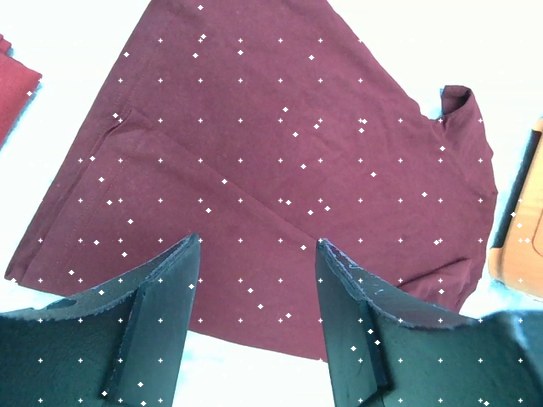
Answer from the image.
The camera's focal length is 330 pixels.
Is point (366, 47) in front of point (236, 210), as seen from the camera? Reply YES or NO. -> NO
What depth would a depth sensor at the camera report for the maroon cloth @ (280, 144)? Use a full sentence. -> The distance between the camera and the maroon cloth @ (280, 144) comes out to 32.2 centimetres.
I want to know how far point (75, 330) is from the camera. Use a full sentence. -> The distance between the camera and point (75, 330) comes out to 5.6 centimetres.
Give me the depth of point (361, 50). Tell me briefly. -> The photo places point (361, 50) at a depth of 35.6 centimetres.
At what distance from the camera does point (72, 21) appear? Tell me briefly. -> The distance from the camera to point (72, 21) is 22.1 centimetres.
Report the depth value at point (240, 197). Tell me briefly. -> The camera sees point (240, 197) at a depth of 30.6 centimetres.
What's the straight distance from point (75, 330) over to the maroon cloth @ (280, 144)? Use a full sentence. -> A string stretched from point (75, 330) to the maroon cloth @ (280, 144) would measure 28.1 centimetres.
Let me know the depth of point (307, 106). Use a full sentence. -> Relative to the camera, point (307, 106) sits at a depth of 33.2 centimetres.
